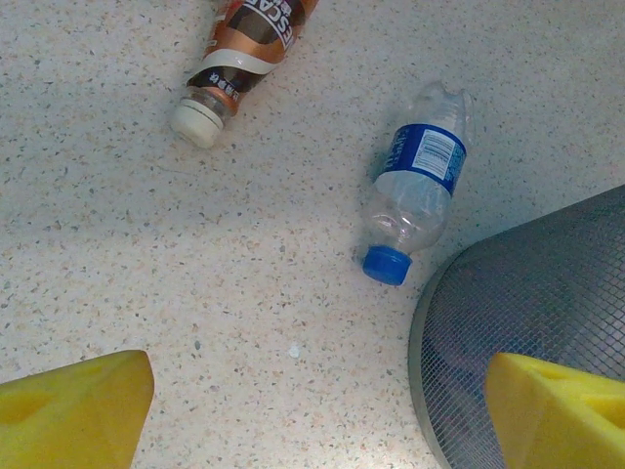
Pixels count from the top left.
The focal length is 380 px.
Find the distance between the bin wall at column 547, row 303 and the camera. (in centimetres) Answer in JSON.
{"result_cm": 18.7}

Need to know the nearer one: pixel column 269, row 282 or pixel column 533, row 361. Answer in JSON.
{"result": "pixel column 533, row 361"}

is pixel column 427, row 51 nearer to camera compared to pixel column 296, row 420
Answer in JSON.
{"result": false}

How far away from the viewer does pixel column 311, row 406 sit? (in centimetres) Answer in JSON.
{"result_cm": 25.1}

When you look at this picture and think about how far things are from the camera, which would you say is nearer, the blue-capped bottle at column 420, row 186 or pixel column 588, row 158? Answer in JSON.
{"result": "blue-capped bottle at column 420, row 186"}

distance from camera to pixel column 6, row 277? (in centimetres) Answer in JSON.
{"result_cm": 21.7}

